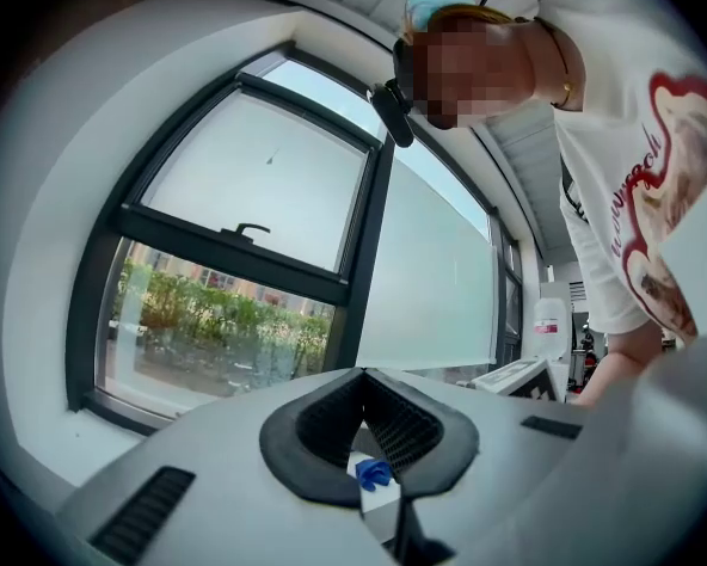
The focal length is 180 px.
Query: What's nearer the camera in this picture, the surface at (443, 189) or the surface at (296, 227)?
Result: The surface at (296, 227)
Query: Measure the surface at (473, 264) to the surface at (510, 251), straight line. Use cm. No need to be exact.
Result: 157cm
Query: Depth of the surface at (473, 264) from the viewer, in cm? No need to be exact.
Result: 137cm
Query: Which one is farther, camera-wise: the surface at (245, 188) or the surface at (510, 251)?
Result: The surface at (510, 251)
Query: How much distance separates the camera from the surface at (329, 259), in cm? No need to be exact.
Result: 71cm
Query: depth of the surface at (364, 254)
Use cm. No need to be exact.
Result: 71cm
